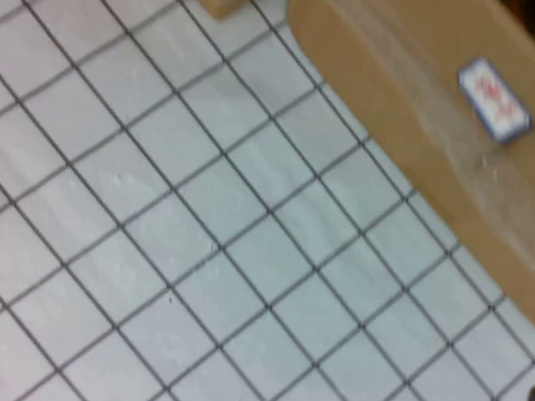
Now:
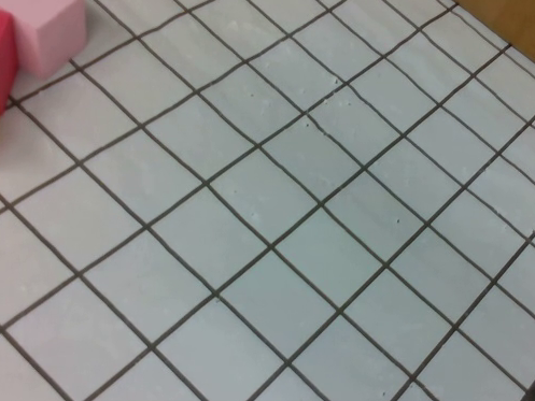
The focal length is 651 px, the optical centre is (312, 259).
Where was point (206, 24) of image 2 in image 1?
[86, 180]
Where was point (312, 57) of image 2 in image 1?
[193, 216]
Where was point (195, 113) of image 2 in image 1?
[60, 290]
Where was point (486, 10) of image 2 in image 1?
[395, 154]
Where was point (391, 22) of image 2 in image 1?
[289, 166]
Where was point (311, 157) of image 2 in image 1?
[168, 337]
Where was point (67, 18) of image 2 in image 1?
out of view
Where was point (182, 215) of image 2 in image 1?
out of view
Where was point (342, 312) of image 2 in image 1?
out of view
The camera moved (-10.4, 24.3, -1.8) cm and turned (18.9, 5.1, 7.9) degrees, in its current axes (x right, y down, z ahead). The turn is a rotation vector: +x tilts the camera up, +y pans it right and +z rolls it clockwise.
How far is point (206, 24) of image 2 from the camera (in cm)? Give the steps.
Match in image 1: (86, 180)
Lens distortion: small
Without the rotation = (86, 180) rotated by (-18.9, -5.1, -7.9) degrees = (18, 436)
Parallax in y = 436 - 24 = 412 px
Pixels from centre = 436 - 259 = 177 px
Depth = (focal length · move down - pixels from centre · move ahead) / parallax = (651 · 24.3 - 177 · (-1.8)) / 412 = (15819.3 - (-318.6)) / 412 = 16137.9 / 412 = 39.2 cm
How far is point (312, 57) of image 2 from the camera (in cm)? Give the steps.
Match in image 1: (193, 216)
Lens distortion: small
Without the rotation = (193, 216) rotated by (-18.9, -5.1, -7.9) degrees = (136, 458)
Parallax in y = 458 - 57 = 401 px
Pixels from centre = 458 - 259 = 199 px
Depth = (focal length · move down - pixels from centre · move ahead) / parallax = (651 · 24.3 - 199 · (-1.8)) / 401 = (15819.3 - (-358.2)) / 401 = 16177.5 / 401 = 40.3 cm
